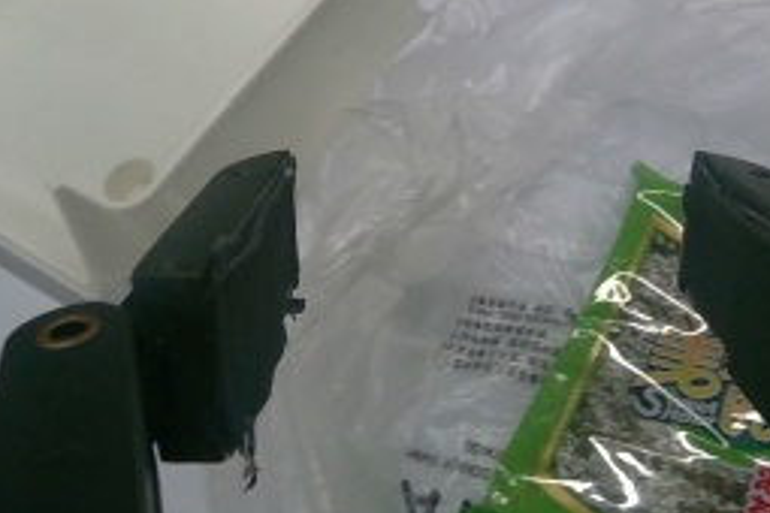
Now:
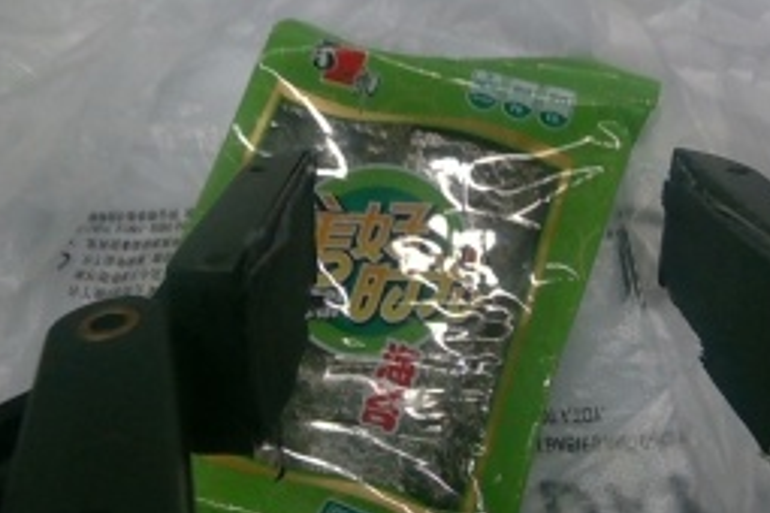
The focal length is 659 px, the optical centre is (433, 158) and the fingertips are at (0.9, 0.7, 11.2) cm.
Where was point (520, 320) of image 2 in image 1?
out of view
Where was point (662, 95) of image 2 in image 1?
out of view
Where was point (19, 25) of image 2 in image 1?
[446, 126]
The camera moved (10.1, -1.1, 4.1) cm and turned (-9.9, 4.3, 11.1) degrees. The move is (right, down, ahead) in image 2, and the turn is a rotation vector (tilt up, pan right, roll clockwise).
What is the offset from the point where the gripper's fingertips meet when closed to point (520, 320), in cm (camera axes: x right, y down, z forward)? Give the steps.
Match in image 1: out of view, so can't triangulate
Depth ≈ 15.8 cm
Right of the camera = (x - centre x) * depth / focal length = (520 - 433) * 15.8 / 659 = 2.1 cm
Down from the camera = (y - centre y) * depth / focal length = (320 - 158) * 15.8 / 659 = 3.9 cm
Offset = (right, down, depth) - fingertips = (2.1, 3.9, 15.8) - (0.9, 0.7, 11.2) = (1.2, 3.2, 4.6) cm
Between the fingers? no
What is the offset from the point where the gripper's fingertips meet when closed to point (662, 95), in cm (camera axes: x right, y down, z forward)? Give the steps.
Match in image 1: out of view, so can't triangulate
Depth ≈ 18.5 cm
Right of the camera = (x - centre x) * depth / focal length = (662 - 433) * 18.5 / 659 = 6.4 cm
Down from the camera = (y - centre y) * depth / focal length = (95 - 158) * 18.5 / 659 = -1.8 cm
Offset = (right, down, depth) - fingertips = (6.4, -1.8, 18.5) - (0.9, 0.7, 11.2) = (5.5, -2.5, 7.3) cm
Between the fingers? no
